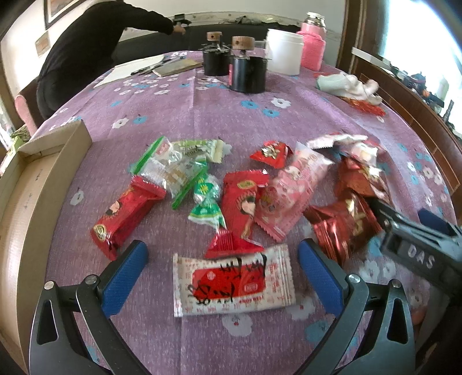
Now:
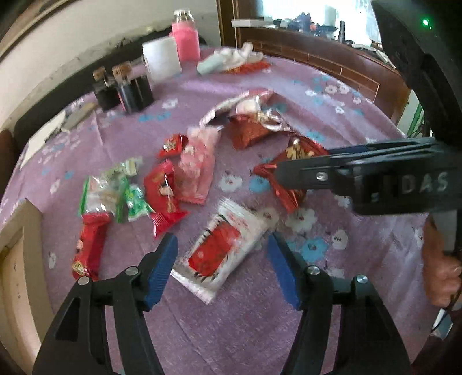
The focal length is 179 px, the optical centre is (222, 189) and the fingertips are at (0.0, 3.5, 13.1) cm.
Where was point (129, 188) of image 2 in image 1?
[206, 178]
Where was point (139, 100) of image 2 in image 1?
[250, 82]
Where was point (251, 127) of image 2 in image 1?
[359, 180]
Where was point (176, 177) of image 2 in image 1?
[265, 195]
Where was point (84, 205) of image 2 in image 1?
[142, 165]
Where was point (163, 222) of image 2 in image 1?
[228, 243]
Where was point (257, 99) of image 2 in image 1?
[376, 152]
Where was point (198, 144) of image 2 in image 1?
[304, 170]
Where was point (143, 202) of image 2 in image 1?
[216, 206]
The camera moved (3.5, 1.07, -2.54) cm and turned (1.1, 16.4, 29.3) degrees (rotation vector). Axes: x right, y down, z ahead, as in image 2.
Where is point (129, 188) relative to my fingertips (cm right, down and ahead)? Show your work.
Match in image 1: (206, 178)
Lens distortion: too large to triangulate
Depth ~ 14.0 cm
Right of the camera ~ -8.1 cm
Down from the camera ~ 0.0 cm
From the fingertips = (right, down, depth) - fingertips = (-8.1, 0.0, 14.0) - (0.0, 3.5, 13.1) = (-8.1, -3.5, 0.9) cm
Between the fingers? no
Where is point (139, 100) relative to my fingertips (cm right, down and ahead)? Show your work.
Match in image 1: (250, 82)
Lens distortion: too large to triangulate
Depth ~ 24.5 cm
Right of the camera ~ -13.7 cm
Down from the camera ~ -14.6 cm
From the fingertips = (right, down, depth) - fingertips = (-13.7, -14.6, 24.5) - (0.0, 3.5, 13.1) = (-13.7, -18.1, 11.4) cm
Between the fingers? no
